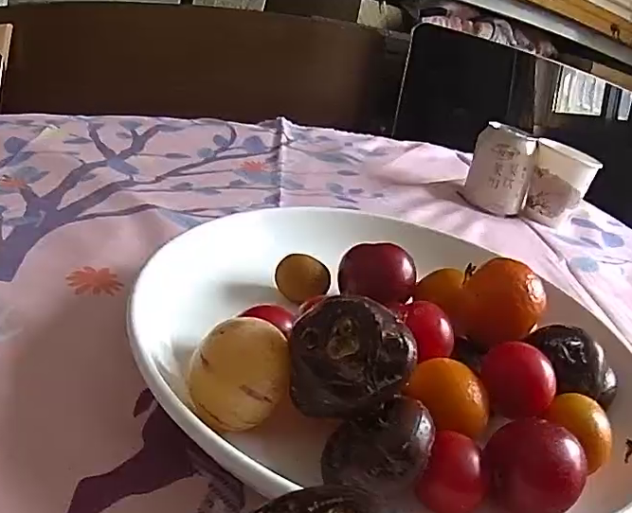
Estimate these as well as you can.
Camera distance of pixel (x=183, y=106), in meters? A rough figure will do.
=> Depth: 1.24 m.
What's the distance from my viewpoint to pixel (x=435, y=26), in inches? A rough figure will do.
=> Pixel (x=435, y=26) sits about 48 in away.
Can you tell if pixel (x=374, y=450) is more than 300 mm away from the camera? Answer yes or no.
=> no
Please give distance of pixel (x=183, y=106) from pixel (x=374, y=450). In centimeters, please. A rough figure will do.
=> ~117 cm
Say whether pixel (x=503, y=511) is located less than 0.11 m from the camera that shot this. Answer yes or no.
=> no
